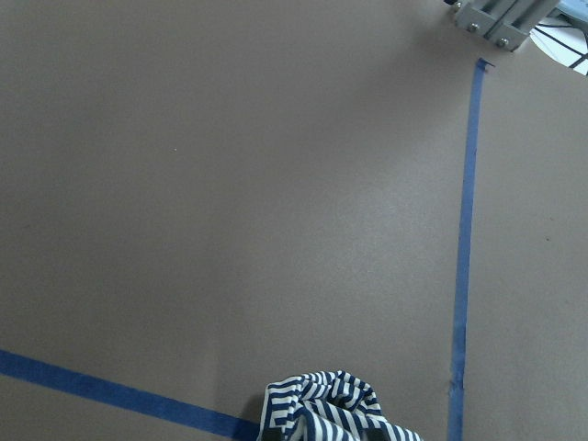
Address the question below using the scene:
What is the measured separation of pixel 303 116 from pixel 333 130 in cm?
2.4

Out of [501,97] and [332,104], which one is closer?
[332,104]

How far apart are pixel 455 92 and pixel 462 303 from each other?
0.615 ft

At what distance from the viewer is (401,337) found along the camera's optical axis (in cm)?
26.3

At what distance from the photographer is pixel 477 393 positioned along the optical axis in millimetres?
263

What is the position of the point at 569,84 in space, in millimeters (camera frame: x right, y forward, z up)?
(271, 419, 136)

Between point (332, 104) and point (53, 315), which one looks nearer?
point (53, 315)

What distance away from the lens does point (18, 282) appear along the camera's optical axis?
218mm

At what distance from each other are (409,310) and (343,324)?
47mm

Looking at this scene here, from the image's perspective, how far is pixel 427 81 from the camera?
0.363 metres

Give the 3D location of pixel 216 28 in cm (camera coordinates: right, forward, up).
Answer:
(-5.9, 32.2, 14.6)

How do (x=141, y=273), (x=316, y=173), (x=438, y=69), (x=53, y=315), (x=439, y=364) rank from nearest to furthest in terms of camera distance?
(x=53, y=315)
(x=141, y=273)
(x=439, y=364)
(x=316, y=173)
(x=438, y=69)

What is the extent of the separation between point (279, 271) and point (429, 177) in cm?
14.2

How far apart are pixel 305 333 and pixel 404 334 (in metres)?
0.064

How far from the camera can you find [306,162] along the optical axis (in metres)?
0.295

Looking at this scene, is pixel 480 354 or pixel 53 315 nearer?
pixel 53 315

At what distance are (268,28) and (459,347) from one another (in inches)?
10.74

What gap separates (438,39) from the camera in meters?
0.389

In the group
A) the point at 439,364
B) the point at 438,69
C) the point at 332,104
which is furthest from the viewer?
the point at 438,69

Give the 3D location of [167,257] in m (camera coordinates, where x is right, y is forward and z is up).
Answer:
(-0.072, 0.244, -0.020)

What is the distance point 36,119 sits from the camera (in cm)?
25.5

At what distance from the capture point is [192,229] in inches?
10.04

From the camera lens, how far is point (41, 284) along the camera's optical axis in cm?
22.0
